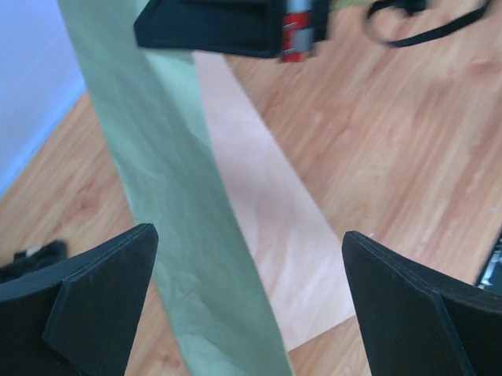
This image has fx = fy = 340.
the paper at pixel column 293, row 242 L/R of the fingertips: Right
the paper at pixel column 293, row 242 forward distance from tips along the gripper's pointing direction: 0.177 m
